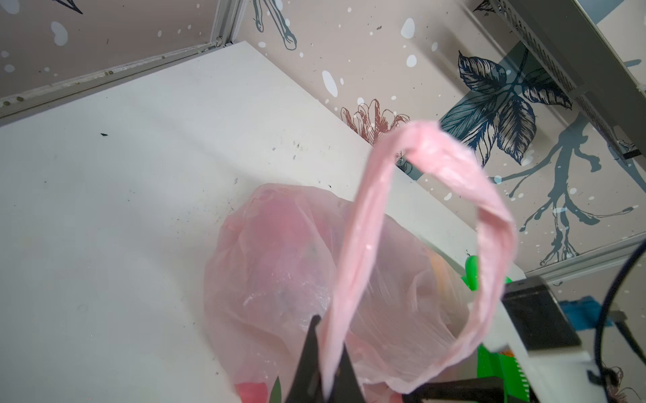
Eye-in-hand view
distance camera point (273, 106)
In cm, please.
47.3 cm

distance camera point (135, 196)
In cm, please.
23.9 cm

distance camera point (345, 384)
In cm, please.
6.2 cm

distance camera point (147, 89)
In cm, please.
32.0 cm

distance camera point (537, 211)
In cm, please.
67.9 cm

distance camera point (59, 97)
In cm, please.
29.7 cm

